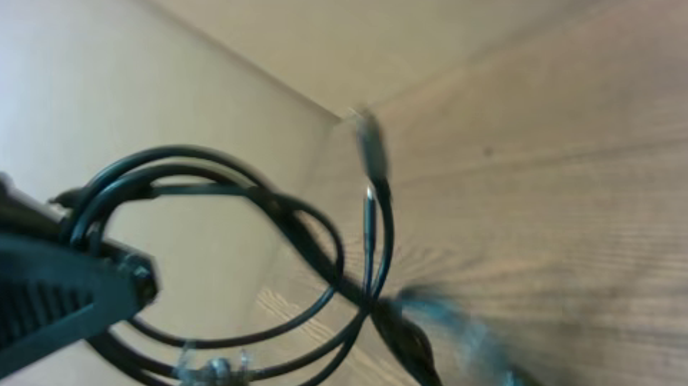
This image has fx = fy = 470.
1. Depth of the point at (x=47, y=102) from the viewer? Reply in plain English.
0.872 m or so.
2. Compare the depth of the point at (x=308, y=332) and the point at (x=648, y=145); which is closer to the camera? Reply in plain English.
the point at (x=648, y=145)
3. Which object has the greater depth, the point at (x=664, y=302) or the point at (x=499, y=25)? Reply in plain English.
The point at (x=499, y=25).
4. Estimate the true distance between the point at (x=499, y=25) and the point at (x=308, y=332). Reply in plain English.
The distance is about 0.467 m.
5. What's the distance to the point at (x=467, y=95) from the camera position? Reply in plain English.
That's 0.546 m.
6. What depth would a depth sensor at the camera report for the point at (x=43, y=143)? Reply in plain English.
About 0.864 m.
